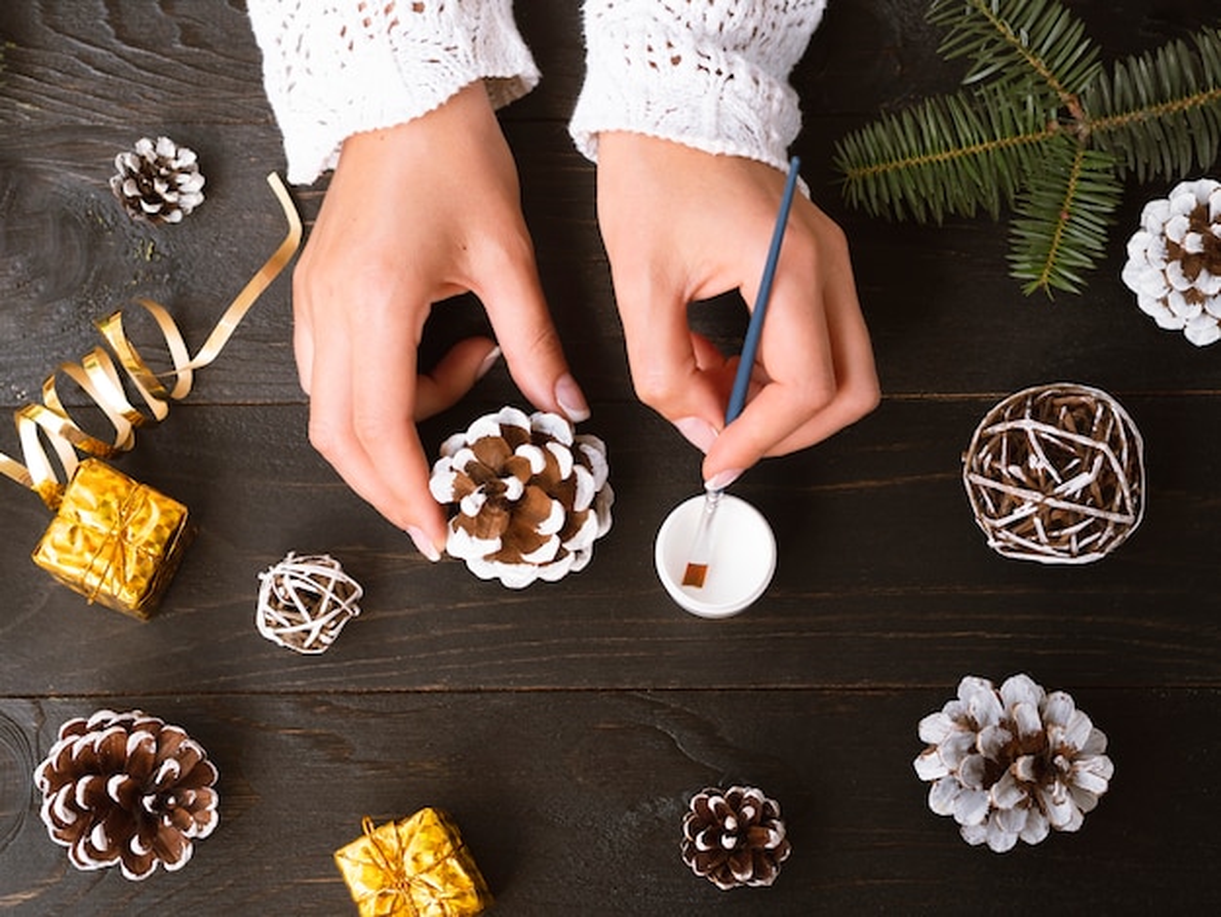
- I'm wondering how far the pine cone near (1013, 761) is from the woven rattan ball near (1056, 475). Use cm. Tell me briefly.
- Estimated: 10.8 centimeters.
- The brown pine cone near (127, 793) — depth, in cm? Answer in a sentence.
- I'd say 64.2 centimeters.
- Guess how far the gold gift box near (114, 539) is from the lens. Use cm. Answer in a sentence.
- The depth is 65.1 centimeters.
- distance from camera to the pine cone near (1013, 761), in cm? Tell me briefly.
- 63.2 centimeters or so.
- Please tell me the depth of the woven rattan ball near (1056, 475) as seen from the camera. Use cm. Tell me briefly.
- 61.7 centimeters from the camera.
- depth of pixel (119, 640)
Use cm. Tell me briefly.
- Somewhere near 67.3 centimeters.
